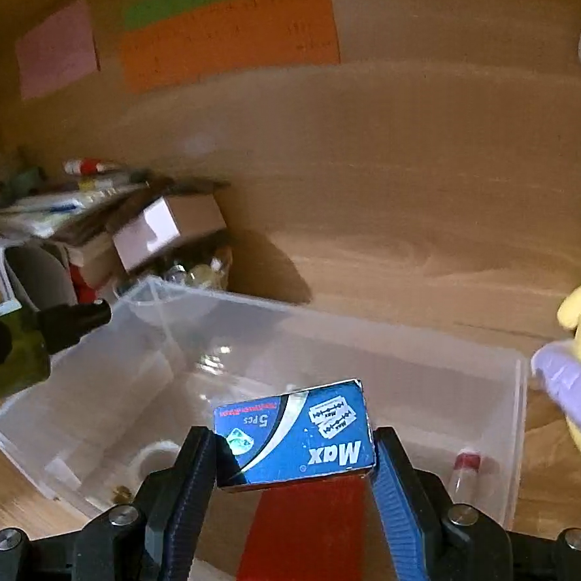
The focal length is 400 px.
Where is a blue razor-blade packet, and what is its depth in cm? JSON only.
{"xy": [296, 444], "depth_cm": 11.2}
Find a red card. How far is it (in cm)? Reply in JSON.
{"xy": [306, 546], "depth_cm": 17.1}
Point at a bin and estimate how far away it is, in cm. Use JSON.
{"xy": [512, 428], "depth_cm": 15.6}
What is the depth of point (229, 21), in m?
0.24
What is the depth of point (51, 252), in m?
0.30
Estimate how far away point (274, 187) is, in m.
0.32
